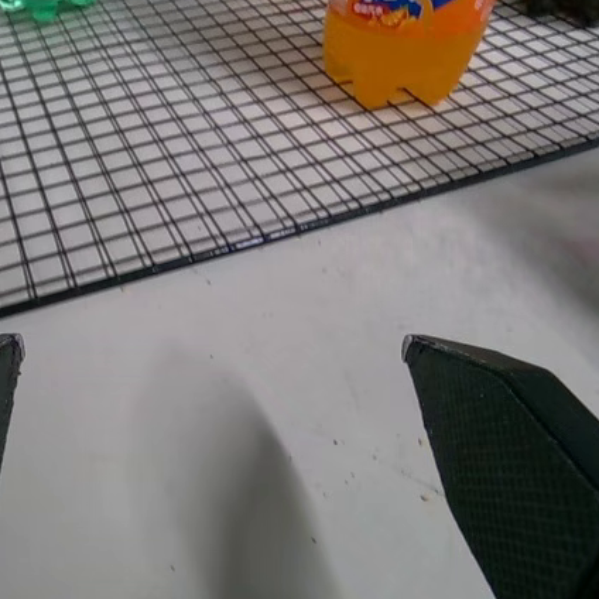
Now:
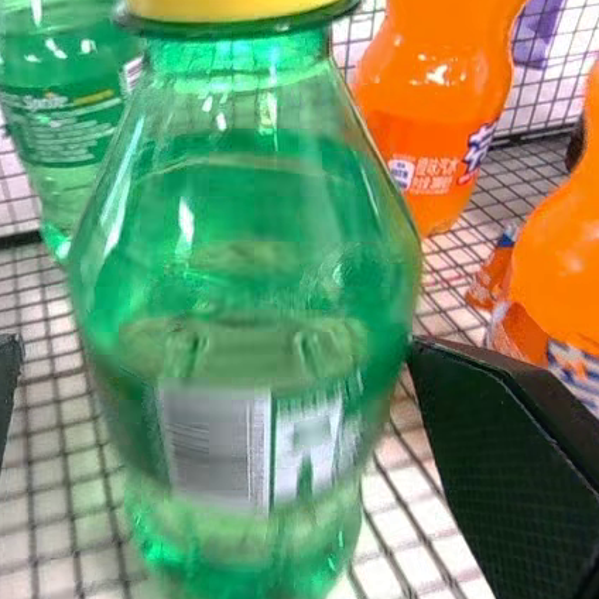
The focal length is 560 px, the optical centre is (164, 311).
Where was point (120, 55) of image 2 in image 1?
out of view
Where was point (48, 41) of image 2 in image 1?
out of view
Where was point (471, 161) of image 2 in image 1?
out of view
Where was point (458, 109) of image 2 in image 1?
out of view
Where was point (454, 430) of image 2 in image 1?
on the gripper
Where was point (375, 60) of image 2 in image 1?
out of view
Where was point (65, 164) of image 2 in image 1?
out of view
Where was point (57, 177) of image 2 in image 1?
out of view
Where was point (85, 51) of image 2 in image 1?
out of view
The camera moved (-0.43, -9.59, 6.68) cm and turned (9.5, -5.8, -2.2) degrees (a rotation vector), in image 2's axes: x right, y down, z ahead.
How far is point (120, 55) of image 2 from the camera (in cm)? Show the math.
In image 1: out of view, so can't triangulate
Depth ≈ 19.4 cm
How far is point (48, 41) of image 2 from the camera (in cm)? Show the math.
In image 1: out of view, so can't triangulate
Depth ≈ 19.0 cm
